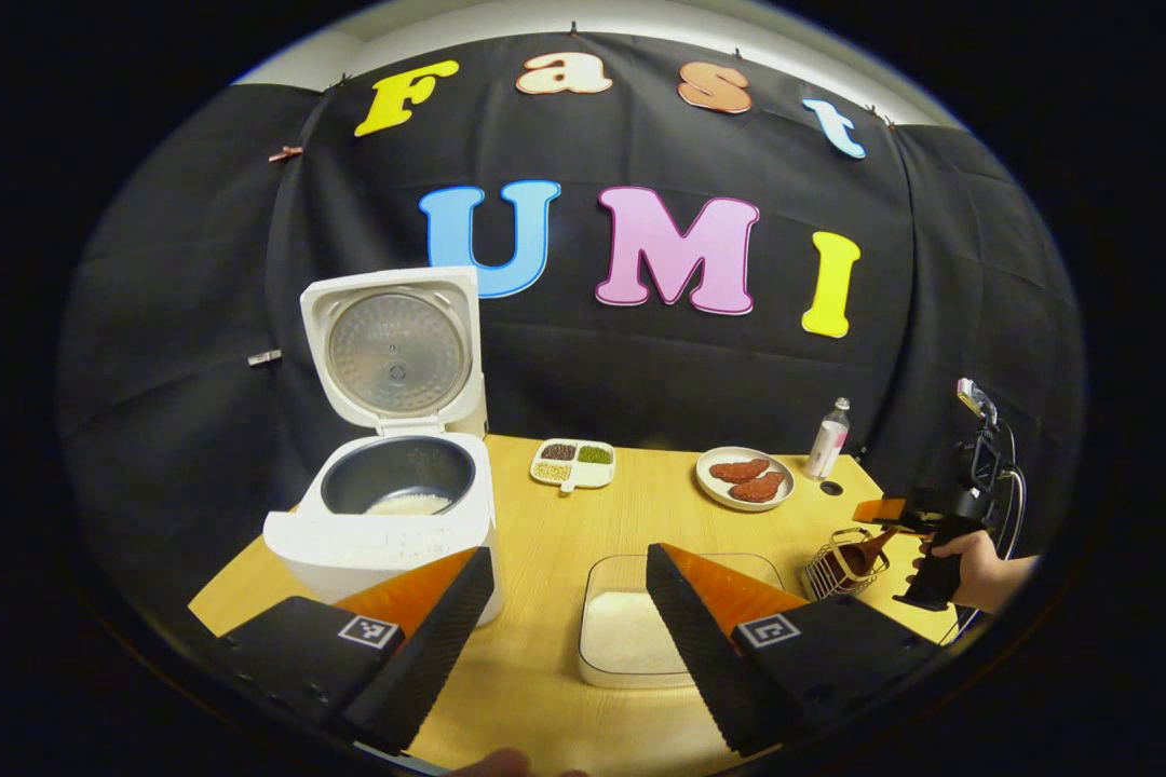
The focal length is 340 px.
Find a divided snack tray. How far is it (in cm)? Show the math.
Location: (573, 462)
Edge pixels: (532, 462), (614, 469)
Span in pixels = √((614 - 532)² + (469 - 462)²) = 82 px
Real span ≈ 15.9 cm
Distance from the camera = focal length · real span / span in pixels = 340 · 15.9 / 82 = 65.9 cm
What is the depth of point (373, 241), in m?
0.696
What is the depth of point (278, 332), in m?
0.695
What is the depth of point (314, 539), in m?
0.211
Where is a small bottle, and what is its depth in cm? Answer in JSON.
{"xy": [832, 433], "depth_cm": 52.8}
